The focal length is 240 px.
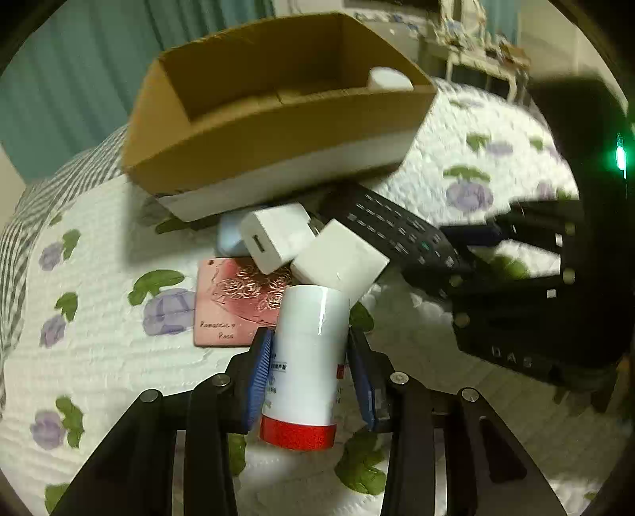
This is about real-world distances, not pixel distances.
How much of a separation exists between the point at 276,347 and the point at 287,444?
0.146 ft

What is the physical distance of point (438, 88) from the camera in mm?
295

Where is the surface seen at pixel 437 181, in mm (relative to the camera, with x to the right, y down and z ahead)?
(122, -85, 195)

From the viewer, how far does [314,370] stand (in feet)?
0.317

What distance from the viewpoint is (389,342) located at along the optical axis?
0.147 meters

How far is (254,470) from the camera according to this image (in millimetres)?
103

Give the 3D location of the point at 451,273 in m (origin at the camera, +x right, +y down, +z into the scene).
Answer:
(0.093, 0.001, 0.140)

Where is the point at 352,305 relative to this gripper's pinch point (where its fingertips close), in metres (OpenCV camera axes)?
(0.028, -0.014, 0.020)

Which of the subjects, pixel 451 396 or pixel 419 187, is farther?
pixel 419 187

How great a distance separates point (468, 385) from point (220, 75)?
38.0 centimetres

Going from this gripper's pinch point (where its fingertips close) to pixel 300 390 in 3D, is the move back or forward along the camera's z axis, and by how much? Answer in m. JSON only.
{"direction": "back", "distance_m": 0.038}

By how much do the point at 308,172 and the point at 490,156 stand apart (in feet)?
0.692

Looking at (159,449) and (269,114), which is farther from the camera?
(269,114)

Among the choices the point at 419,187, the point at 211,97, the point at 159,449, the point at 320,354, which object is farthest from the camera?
the point at 211,97

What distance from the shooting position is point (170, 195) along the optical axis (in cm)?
14.4

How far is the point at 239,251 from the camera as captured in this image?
0.178m

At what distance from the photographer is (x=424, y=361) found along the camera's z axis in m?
0.136

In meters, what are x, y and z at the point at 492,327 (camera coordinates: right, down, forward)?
(0.073, 0.022, 0.074)

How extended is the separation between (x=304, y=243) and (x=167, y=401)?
0.424 ft

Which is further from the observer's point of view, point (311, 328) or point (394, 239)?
point (394, 239)

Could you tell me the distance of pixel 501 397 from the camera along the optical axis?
113 mm

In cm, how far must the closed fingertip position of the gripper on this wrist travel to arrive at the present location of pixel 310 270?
4.5

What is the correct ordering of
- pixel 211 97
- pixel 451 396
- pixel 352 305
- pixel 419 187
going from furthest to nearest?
1. pixel 211 97
2. pixel 419 187
3. pixel 352 305
4. pixel 451 396

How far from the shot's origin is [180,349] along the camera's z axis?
0.475 feet

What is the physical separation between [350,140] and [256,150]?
0.065 metres

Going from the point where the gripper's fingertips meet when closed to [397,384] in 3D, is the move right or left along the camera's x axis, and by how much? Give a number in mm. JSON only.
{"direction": "right", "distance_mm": 31}

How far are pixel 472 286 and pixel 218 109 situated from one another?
0.325m
